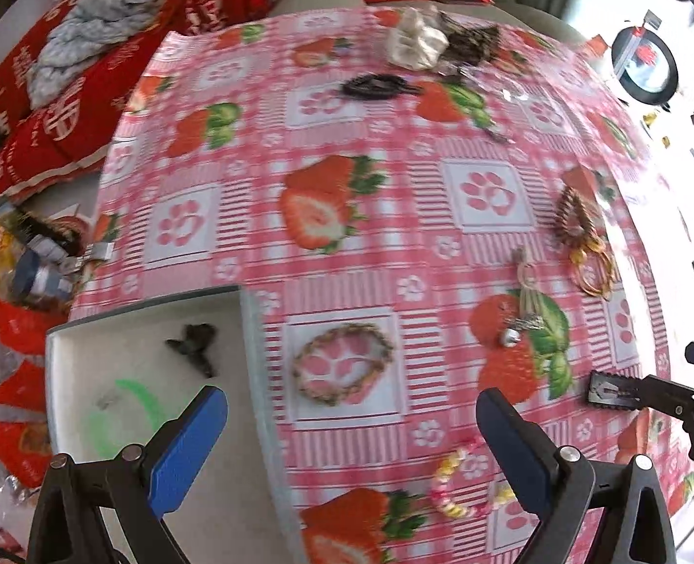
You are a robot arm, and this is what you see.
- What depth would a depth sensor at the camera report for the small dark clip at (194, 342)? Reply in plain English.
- About 17.0 centimetres from the camera.
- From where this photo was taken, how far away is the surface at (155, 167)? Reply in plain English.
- Approximately 25.0 centimetres.
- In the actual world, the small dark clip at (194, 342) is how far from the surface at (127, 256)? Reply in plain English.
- The distance is about 12.9 centimetres.
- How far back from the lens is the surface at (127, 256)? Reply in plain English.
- Roughly 21.9 centimetres from the viewpoint.
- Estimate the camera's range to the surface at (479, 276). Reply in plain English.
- Roughly 19.6 centimetres.
